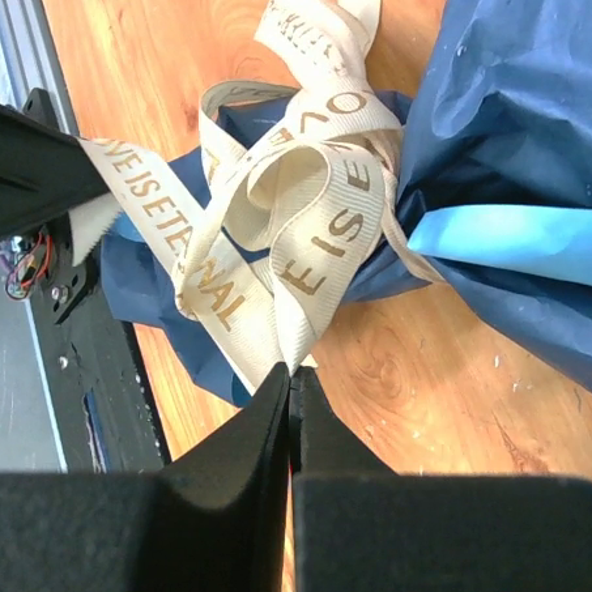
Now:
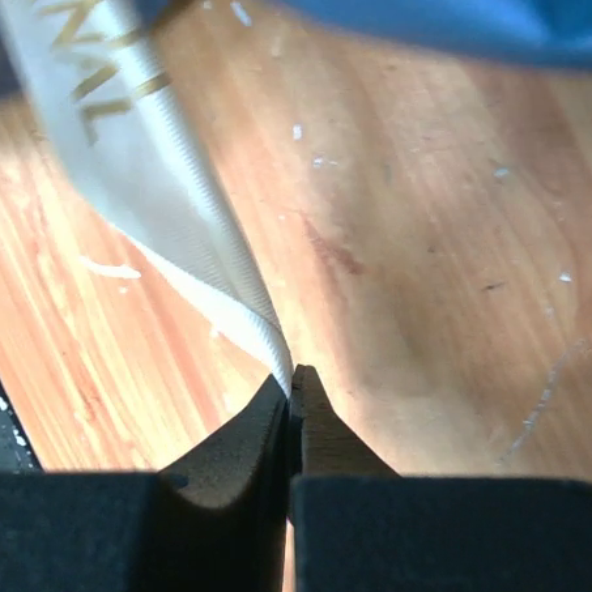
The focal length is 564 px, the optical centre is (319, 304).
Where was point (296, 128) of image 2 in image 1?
[496, 358]
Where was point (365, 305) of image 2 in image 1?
hidden
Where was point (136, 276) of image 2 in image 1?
hidden
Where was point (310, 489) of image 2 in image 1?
on the gripper
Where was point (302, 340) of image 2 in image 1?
hidden
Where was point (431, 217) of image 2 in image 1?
out of view
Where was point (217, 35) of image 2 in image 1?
[430, 285]
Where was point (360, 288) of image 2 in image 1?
hidden
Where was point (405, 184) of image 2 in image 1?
out of view
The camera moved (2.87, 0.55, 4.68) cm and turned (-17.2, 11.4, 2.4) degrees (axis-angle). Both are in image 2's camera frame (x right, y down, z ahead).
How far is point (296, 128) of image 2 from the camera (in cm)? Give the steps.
In image 1: (496, 358)
Lens distortion: small
Corrected for the turn = (496, 358) rotated by (17.2, -11.4, -2.4) degrees = (378, 183)
Parallax in x = 378 - 296 = 82 px
Pixels from centre = 378 - 319 = 59 px
Depth = (focal length · move right - pixels from centre · move ahead) / parallax = (564 · 2.87 - 59 · 4.68) / 82 = (1618.68 - 276.12) / 82 = 1342.56 / 82 = 16.4 cm
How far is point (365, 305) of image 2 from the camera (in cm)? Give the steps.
In image 1: hidden, so can't triangulate
Depth by eye ≈ 16.3 cm
